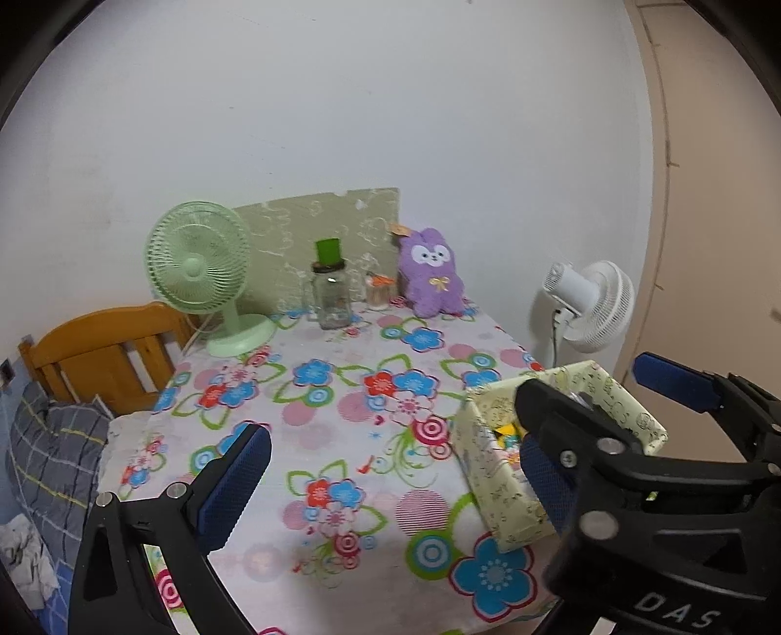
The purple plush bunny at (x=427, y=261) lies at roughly 652 mm from the camera.
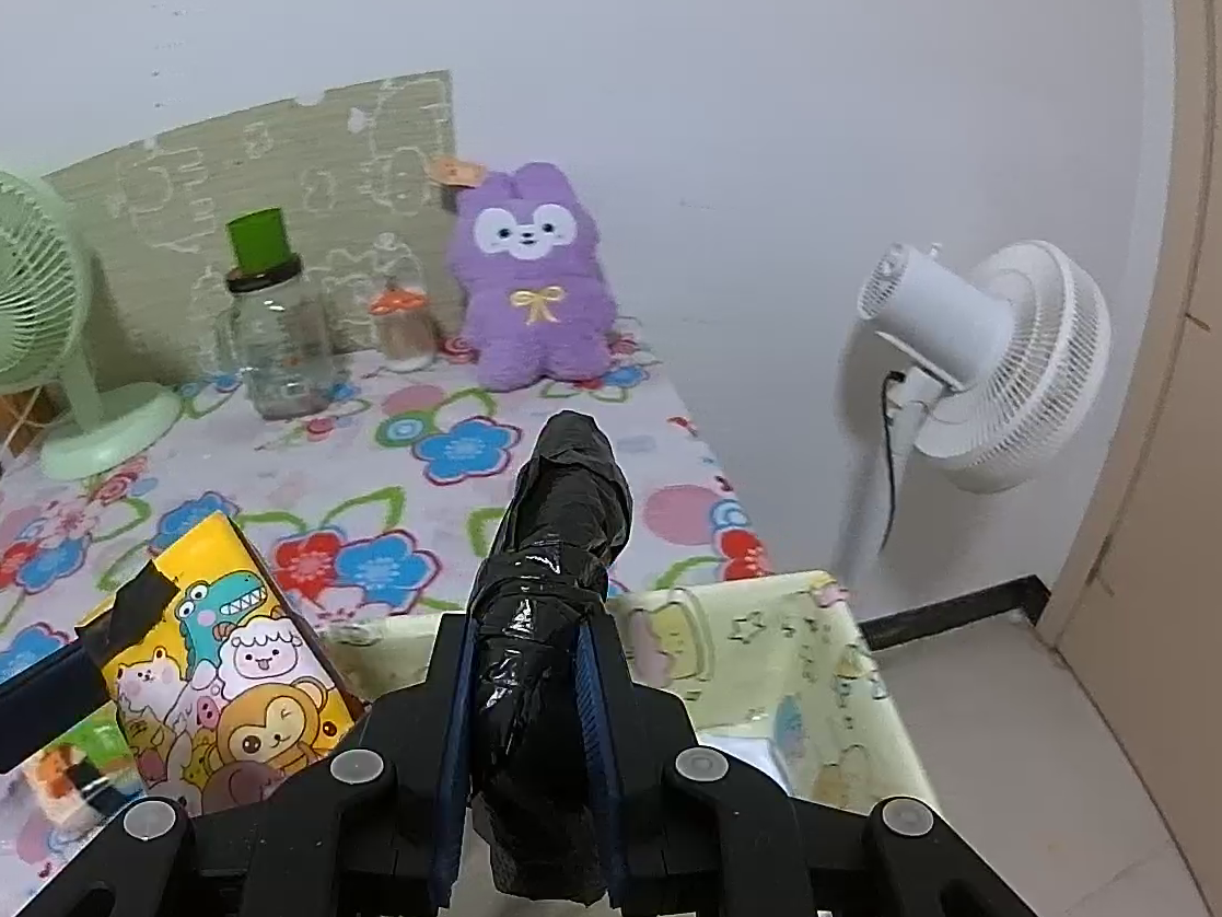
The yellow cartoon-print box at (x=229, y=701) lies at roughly 122 mm from the camera.
